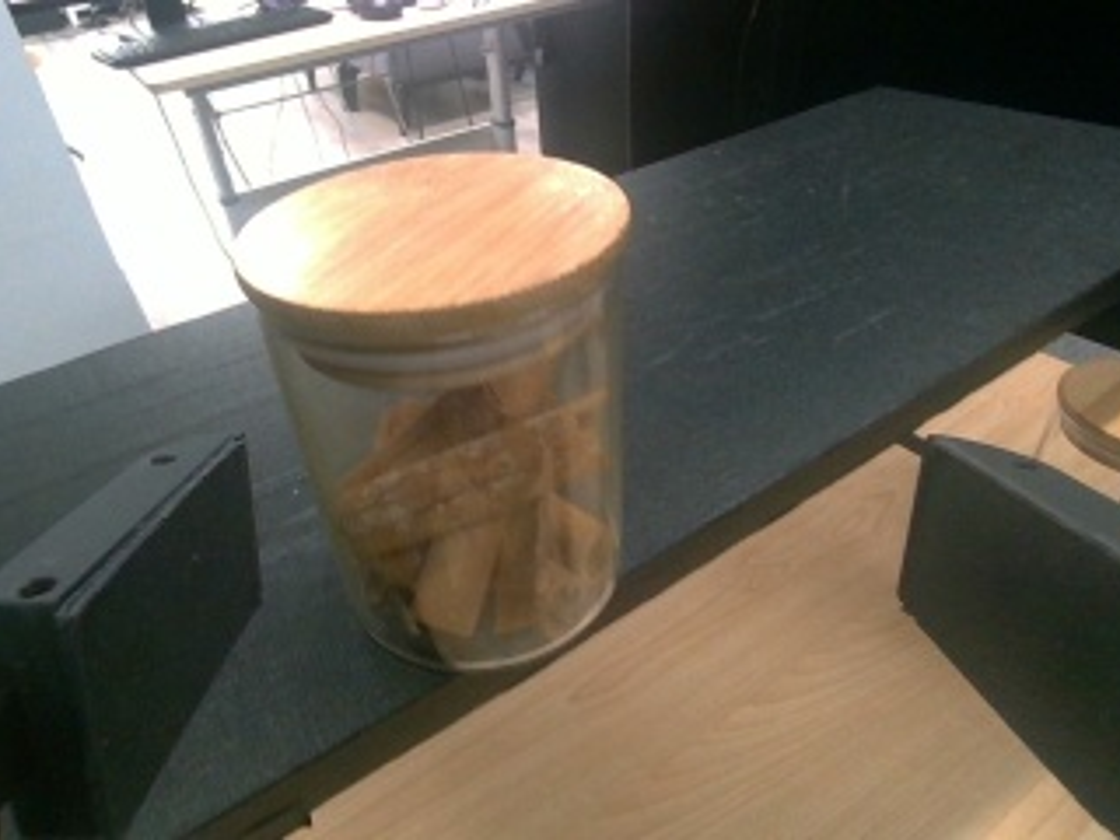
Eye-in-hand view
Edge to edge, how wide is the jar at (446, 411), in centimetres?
I'd put it at 6 centimetres.
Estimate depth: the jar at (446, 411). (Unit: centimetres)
Approximately 12 centimetres.
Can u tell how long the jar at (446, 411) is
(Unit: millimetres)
Maybe 100 millimetres.
